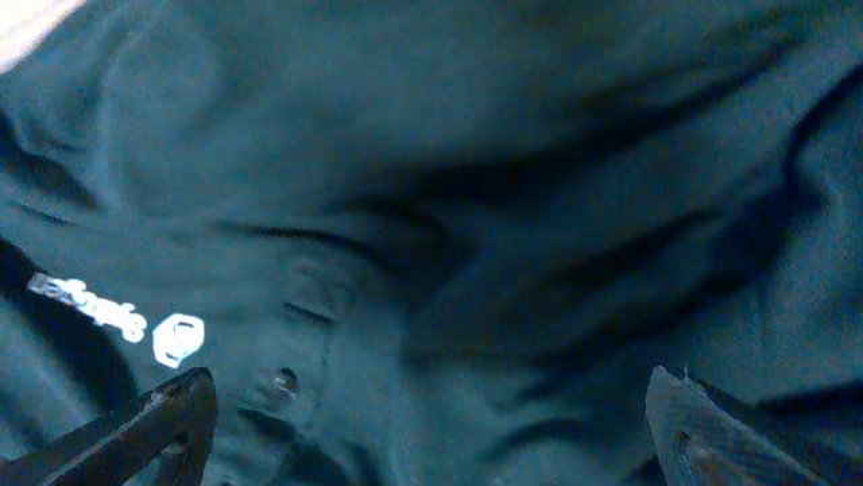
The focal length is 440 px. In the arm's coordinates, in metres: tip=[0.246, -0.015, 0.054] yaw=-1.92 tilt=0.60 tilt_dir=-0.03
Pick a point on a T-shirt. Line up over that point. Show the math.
T-shirt: at (426, 211)
Where the gripper would land: (465, 361)
Offset right in the image ≈ -0.015 m
Offset up in the image ≈ 0.055 m
Image right, in the arm's axes = (cos(yaw), sin(yaw)) = (cos(-1.92), sin(-1.92)) = (-0.342, -0.940)
Image up, in the arm's axes = (-sin(yaw), cos(yaw)) = (0.940, -0.342)
Move = offset right × image right + offset up × image up = -0.015 × (-0.342, -0.940) + 0.055 × (0.940, -0.342) = (0.057, -0.005) m
New position = tip + move = (0.246, -0.015) + (0.057, -0.005) = (0.303, -0.020) m
Length of the move = √(0.057² + (-0.005)²) = 0.057 m
Already lined up (within 0.02 m)? 0.057 ≥ 0.02, so no
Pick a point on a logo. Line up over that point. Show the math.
Logo: at (178, 335)
Where the gripper would land: (465, 361)
Offset right in the image ≈ -0.122 m
Offset up in the image ≈ 0.006 m
Image right, in the arm's axes = (cos(yaw), sin(yaw)) = (cos(-1.92), sin(-1.92)) = (-0.342, -0.940)
Image up, in the arm's axes = (-sin(yaw), cos(yaw)) = (0.940, -0.342)
Move = offset right × image right + offset up × image up = -0.122 × (-0.342, -0.940) + 0.006 × (0.940, -0.342) = (0.047, 0.113) m
New position = tip + move = (0.246, -0.015) + (0.047, 0.113) = (0.293, 0.098) m
Length of the move = √(0.047² + 0.113²) = 0.122 m
Already lined up (within 0.02 m)? 0.122 ≥ 0.02, so no
